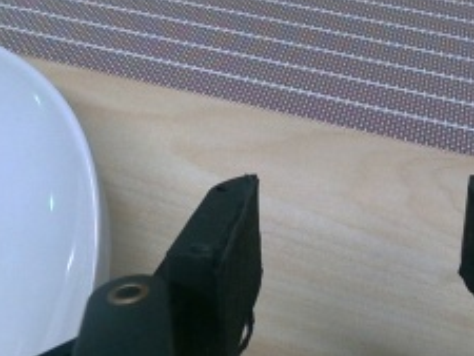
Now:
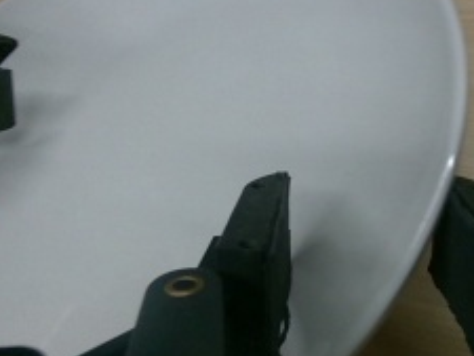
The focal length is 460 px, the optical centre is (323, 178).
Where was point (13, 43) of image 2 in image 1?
out of view
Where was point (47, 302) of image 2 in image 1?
out of view
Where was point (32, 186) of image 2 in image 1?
out of view
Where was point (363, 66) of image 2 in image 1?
out of view
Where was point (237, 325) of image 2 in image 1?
on the gripper
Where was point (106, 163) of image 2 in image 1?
out of view
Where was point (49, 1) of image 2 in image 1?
out of view
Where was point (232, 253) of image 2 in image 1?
on the gripper
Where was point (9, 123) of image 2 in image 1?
out of view
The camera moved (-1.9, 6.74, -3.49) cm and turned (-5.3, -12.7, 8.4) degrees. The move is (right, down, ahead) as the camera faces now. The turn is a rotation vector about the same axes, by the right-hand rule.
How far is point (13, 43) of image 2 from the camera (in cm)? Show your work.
Same point in image 1: out of view, so can't triangulate
Depth ≈ 19.1 cm
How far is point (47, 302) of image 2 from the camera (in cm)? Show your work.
Same point in image 1: out of view, so can't triangulate
Depth ≈ 13.2 cm
